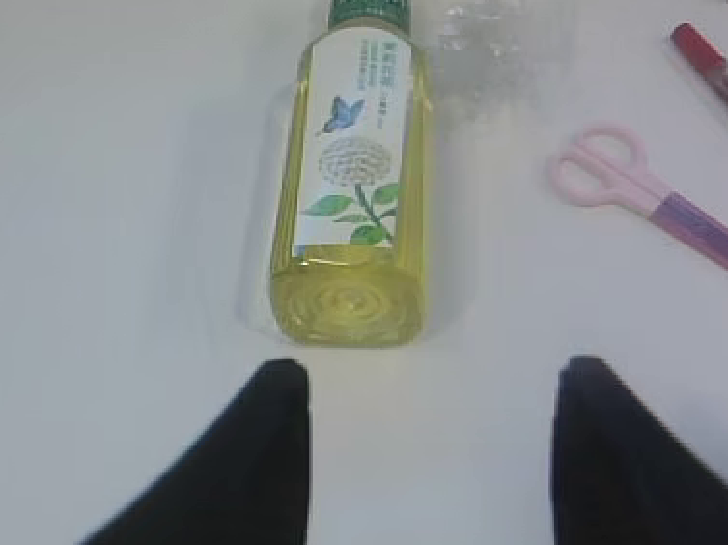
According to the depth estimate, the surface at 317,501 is 14 inches from the camera.
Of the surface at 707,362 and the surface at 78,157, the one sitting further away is the surface at 78,157.
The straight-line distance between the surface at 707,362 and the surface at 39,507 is 10 inches.
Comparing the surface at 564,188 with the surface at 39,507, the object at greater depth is the surface at 564,188.
